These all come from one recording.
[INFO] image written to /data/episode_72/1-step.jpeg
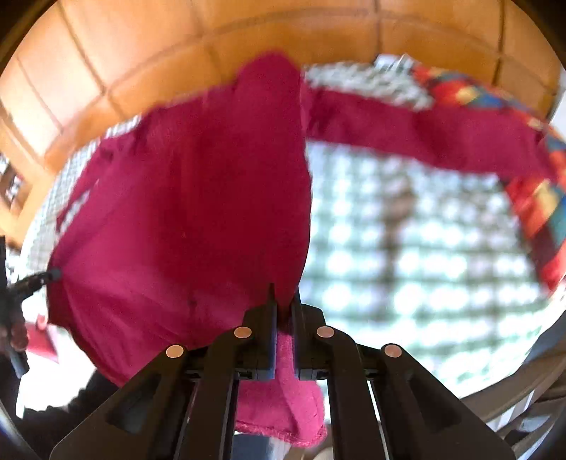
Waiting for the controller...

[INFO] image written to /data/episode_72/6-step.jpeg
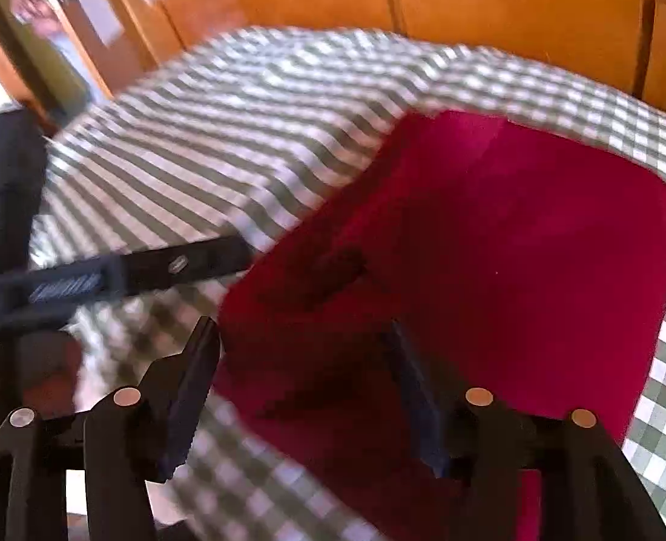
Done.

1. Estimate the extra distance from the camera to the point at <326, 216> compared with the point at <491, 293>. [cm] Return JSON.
{"answer_cm": 4.0}
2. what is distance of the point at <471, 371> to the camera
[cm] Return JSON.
{"answer_cm": 18.7}
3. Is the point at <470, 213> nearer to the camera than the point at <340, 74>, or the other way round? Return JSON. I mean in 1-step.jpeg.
{"answer": "point at <470, 213>"}
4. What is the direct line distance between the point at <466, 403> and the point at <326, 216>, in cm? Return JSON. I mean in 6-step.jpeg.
{"answer_cm": 18.6}
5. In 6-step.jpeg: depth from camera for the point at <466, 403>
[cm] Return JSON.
{"answer_cm": 7.9}
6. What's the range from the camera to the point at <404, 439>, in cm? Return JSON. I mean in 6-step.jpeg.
{"answer_cm": 17.7}
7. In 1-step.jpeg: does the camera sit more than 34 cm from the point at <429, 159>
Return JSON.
{"answer": false}
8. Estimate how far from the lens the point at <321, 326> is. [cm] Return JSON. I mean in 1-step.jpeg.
{"answer_cm": 8.4}
